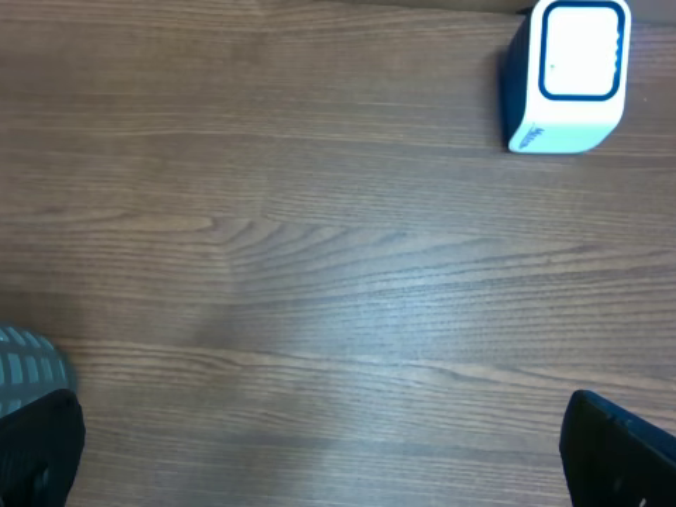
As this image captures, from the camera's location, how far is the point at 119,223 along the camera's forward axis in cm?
42.8

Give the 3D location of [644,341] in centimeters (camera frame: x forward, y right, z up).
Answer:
(43.5, 28.4, -8.2)

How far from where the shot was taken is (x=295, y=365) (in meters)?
0.41

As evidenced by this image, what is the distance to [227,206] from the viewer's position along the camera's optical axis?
43.9 centimetres

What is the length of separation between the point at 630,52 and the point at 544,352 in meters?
0.34

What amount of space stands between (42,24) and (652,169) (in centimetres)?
65.3

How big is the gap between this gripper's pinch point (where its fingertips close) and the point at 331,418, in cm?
32.7

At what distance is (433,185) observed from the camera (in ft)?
1.50

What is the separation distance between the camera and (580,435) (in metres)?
0.08

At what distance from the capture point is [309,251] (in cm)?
43.4

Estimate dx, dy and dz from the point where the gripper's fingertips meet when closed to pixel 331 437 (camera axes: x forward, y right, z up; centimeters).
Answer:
(30.4, 0.0, -12.7)

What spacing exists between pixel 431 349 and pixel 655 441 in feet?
1.18

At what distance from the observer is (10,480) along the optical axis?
7.1cm

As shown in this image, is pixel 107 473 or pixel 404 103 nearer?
pixel 107 473

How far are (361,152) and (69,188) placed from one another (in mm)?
289

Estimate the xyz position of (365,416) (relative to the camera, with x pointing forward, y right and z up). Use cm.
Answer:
(40.5, 2.4, -14.4)

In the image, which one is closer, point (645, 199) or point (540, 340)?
point (540, 340)

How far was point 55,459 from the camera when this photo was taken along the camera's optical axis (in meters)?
0.08

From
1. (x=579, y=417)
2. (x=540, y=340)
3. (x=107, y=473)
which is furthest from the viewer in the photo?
(x=540, y=340)

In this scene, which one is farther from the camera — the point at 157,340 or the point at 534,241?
the point at 534,241

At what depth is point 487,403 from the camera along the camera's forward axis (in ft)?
1.36

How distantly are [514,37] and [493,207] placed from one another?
0.552 ft

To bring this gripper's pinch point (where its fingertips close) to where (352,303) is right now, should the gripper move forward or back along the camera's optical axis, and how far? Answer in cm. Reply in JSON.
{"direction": "forward", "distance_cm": 33.1}

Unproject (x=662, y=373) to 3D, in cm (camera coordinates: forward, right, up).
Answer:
(43.0, 29.7, -11.1)

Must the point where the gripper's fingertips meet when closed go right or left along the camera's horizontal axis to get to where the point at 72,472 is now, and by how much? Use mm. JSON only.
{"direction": "left", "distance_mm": 48}

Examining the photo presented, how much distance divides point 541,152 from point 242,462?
1.341ft

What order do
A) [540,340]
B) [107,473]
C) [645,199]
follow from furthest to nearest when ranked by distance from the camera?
[645,199] > [540,340] > [107,473]
